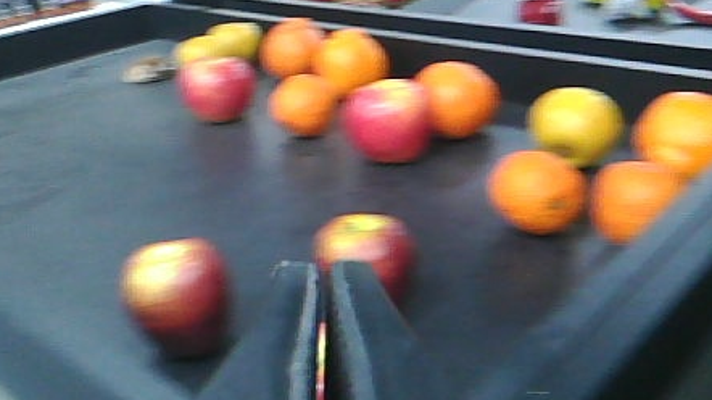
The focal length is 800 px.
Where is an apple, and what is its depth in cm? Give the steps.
Pixel: (171, 279)
Edges: (171, 240), (177, 358)
Span in pixels = √((177 − 171)² + (358 − 240)²) = 118 px
Actual span ≈ 8.1 cm
Distance = focal length × actual span ÷ span in pixels = 800 × 8.1 ÷ 118 = 54.9 cm
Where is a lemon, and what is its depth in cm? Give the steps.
Pixel: (575, 123)
Edges: (537, 100), (614, 144)
Span in pixels = √((614 − 537)² + (144 − 100)²) = 89 px
Actual span ≈ 8.7 cm
Distance = focal length × actual span ÷ span in pixels = 800 × 8.7 ÷ 89 = 78.2 cm
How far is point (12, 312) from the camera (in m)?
0.534
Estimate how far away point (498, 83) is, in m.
1.049
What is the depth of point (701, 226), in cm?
56.3
